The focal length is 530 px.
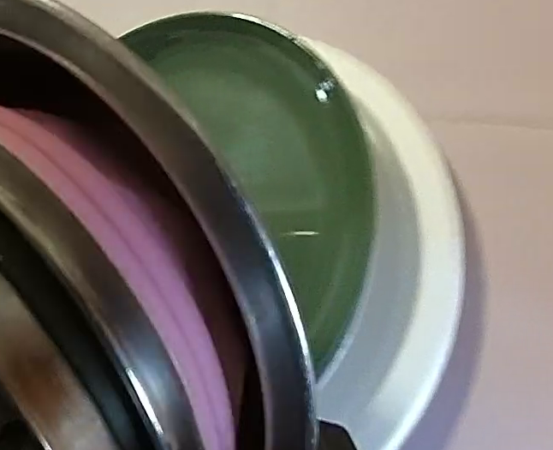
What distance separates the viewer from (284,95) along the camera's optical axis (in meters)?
0.18

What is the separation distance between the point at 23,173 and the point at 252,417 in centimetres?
5.5

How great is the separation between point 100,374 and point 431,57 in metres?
0.19

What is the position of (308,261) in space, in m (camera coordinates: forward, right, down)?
(0.165, 0.010, 0.012)

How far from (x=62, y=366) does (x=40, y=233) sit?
0.76 inches

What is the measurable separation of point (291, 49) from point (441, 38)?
79 mm

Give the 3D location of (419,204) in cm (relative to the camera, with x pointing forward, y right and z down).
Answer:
(17.2, 4.9, -0.7)

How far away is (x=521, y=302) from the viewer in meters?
0.17

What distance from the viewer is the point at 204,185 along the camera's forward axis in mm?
76

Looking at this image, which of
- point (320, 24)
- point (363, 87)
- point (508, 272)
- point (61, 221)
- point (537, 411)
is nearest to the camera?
point (61, 221)

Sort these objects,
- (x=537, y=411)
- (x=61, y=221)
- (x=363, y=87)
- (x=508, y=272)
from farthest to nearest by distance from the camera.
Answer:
(x=363, y=87), (x=508, y=272), (x=537, y=411), (x=61, y=221)

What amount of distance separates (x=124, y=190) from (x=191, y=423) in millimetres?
38

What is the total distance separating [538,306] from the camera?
163 mm

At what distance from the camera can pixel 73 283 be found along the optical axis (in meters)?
0.07

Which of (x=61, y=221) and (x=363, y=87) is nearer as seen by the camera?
(x=61, y=221)

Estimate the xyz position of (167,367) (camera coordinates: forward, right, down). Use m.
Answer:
(0.073, -0.016, 0.021)

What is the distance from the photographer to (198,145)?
0.07 meters

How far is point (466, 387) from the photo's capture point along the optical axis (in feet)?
0.53

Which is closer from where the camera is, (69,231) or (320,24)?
(69,231)

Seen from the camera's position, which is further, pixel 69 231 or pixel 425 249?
pixel 425 249

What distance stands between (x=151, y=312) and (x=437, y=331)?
0.357 ft

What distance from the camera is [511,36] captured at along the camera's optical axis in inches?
7.94

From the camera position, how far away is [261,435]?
8.5 cm
